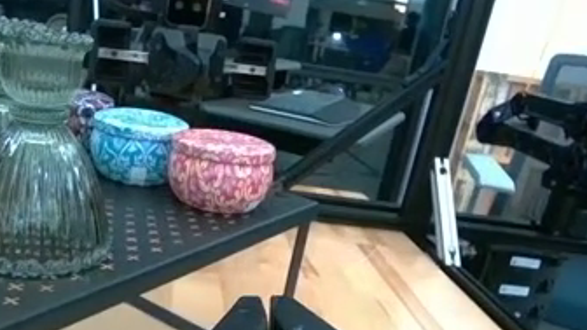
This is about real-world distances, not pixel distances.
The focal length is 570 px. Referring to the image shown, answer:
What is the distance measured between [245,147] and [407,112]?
0.540m

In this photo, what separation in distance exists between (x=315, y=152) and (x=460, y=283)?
244 mm

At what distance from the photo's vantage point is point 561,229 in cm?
88.1

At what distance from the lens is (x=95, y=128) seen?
1.121 ft

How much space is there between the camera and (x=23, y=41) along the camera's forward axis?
20.5cm

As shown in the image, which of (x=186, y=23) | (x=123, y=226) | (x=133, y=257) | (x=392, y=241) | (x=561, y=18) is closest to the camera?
(x=133, y=257)

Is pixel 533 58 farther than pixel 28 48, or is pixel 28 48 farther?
pixel 533 58

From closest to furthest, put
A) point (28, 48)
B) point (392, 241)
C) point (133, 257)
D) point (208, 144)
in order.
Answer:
point (28, 48) → point (133, 257) → point (208, 144) → point (392, 241)

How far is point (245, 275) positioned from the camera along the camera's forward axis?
1.874ft

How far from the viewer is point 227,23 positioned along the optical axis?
1.973ft

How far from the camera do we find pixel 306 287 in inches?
22.61

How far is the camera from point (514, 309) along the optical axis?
869 millimetres

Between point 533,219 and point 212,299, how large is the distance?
61.8cm

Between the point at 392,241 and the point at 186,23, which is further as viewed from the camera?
the point at 392,241

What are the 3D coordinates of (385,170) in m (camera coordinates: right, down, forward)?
(0.130, 0.010, 0.861)

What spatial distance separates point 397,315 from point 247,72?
11.26 inches

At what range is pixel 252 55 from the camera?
0.597 meters

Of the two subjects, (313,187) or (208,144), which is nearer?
(208,144)

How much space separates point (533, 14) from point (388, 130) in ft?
8.590

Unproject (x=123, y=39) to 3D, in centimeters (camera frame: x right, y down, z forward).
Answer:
(-16.5, -12.2, 54.2)

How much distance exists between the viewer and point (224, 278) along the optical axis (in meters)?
0.551

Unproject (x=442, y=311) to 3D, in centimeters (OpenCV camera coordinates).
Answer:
(14.8, 14.9, 58.5)

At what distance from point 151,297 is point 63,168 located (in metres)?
0.285
